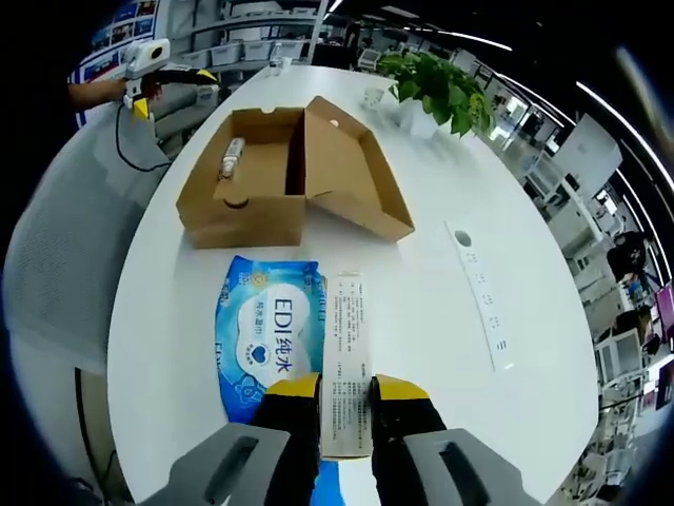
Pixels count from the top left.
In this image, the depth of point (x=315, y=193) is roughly 0.237 metres.
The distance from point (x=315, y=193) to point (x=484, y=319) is 0.318 metres.
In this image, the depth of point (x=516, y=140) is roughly 3.165 metres.
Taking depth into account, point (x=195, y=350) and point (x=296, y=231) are 0.190 metres apart.
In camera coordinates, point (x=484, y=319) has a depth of 0.309 metres.
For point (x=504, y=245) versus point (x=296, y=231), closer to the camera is point (x=296, y=231).
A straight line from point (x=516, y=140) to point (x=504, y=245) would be 5.130 metres long.
